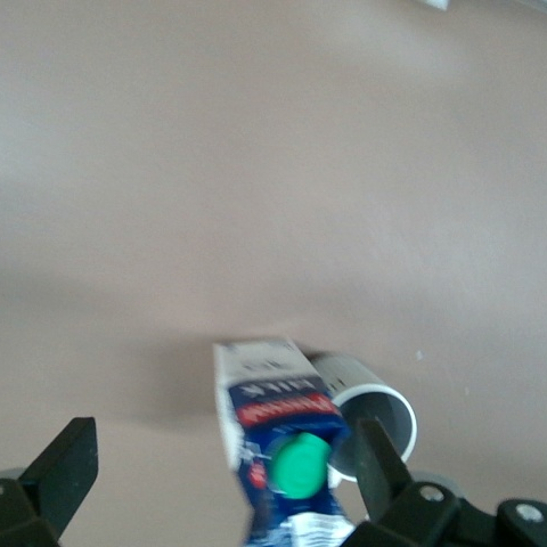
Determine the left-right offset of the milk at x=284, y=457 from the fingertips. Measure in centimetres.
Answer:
2.7 centimetres right
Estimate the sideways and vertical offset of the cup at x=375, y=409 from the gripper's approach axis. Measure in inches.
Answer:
4.7 inches right / 3.0 inches down
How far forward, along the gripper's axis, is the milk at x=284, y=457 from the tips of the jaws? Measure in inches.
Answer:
2.8 inches
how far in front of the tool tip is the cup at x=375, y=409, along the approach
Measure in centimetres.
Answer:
23.0 centimetres
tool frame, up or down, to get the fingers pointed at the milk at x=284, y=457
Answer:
down
